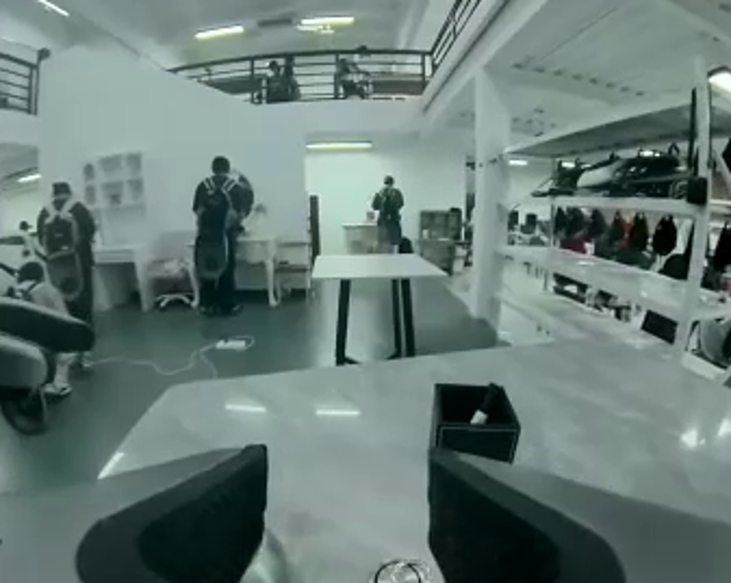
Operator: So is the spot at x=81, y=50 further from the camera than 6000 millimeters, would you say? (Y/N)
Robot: N
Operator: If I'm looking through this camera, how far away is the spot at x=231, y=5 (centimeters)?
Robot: 525.6 centimeters.
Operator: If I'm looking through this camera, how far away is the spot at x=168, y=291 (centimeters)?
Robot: It's about 362.5 centimeters away.
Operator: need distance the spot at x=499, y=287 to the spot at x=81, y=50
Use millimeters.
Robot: It's about 6113 millimeters.
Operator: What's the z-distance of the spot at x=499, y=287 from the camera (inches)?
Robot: That's 118.1 inches.
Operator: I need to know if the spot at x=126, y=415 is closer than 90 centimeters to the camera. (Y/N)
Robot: N
